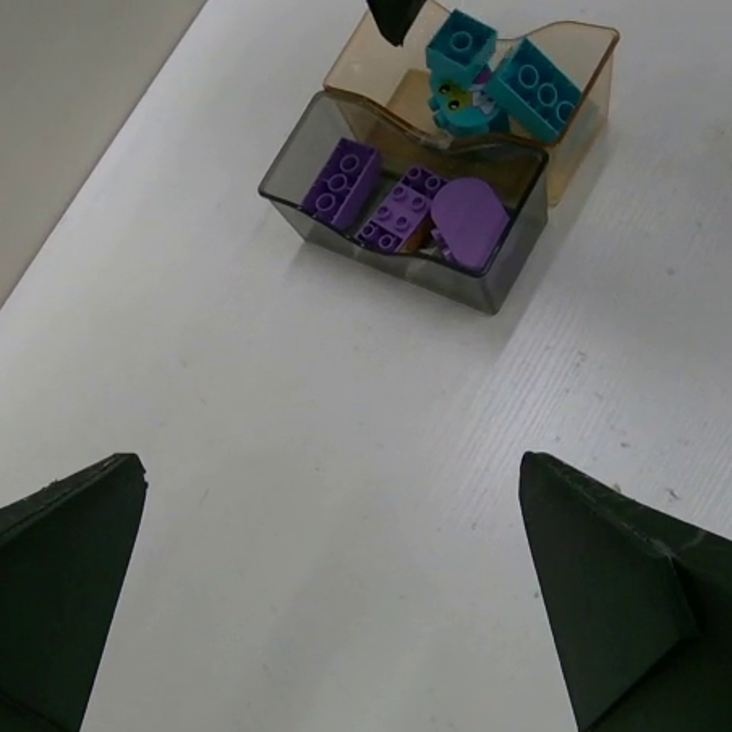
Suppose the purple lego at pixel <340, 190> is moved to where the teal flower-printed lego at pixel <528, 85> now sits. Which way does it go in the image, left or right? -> Right.
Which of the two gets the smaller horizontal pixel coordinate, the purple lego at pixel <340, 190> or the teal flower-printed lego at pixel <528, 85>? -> The purple lego.
